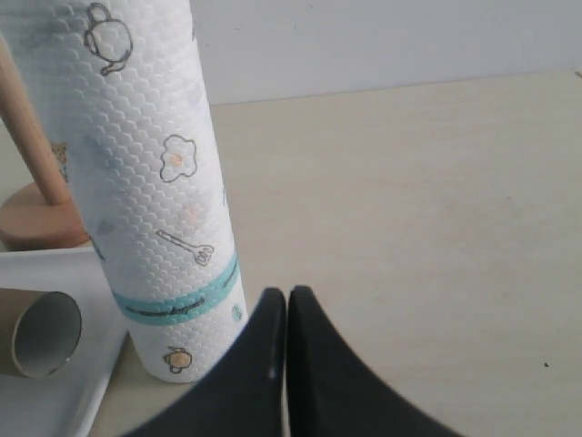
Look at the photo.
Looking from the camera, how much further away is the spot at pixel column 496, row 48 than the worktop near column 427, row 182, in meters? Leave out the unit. 0.158
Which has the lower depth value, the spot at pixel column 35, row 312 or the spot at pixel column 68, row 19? spot at pixel column 68, row 19
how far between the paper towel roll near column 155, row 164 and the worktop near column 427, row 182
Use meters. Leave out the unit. 0.308
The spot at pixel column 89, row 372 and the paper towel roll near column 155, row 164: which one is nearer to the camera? paper towel roll near column 155, row 164
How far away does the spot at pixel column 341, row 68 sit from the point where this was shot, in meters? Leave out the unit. 0.628
